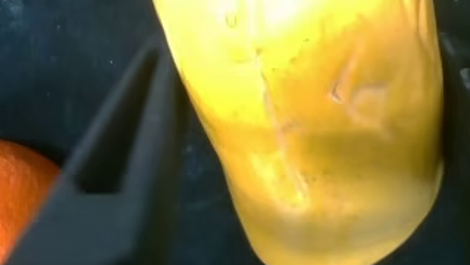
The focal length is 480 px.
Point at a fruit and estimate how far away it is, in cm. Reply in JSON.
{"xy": [290, 18], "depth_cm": 8.9}
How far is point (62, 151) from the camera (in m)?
0.149
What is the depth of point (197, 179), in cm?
15.2
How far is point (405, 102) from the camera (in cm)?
10.0
